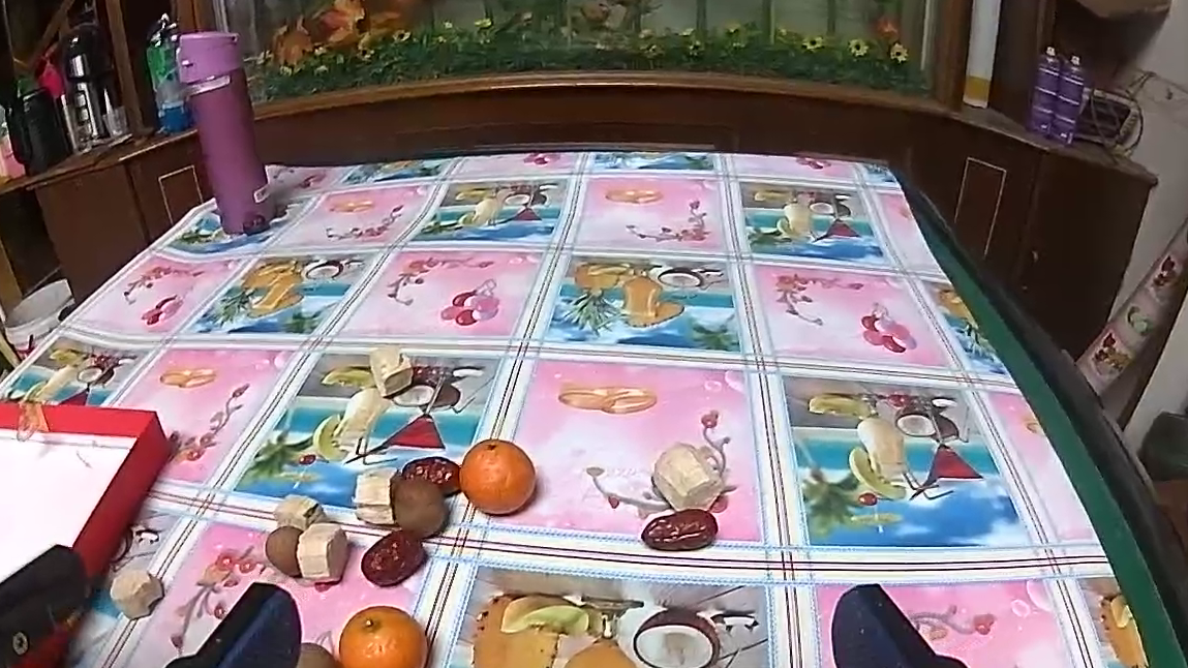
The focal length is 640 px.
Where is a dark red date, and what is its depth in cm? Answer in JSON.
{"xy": [691, 527], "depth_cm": 26.8}
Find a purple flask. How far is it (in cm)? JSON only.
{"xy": [209, 56], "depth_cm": 47.5}
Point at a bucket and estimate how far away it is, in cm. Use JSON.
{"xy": [42, 308], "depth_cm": 148.3}
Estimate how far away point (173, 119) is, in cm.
126.2
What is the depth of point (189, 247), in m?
0.57
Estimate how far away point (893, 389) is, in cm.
34.7
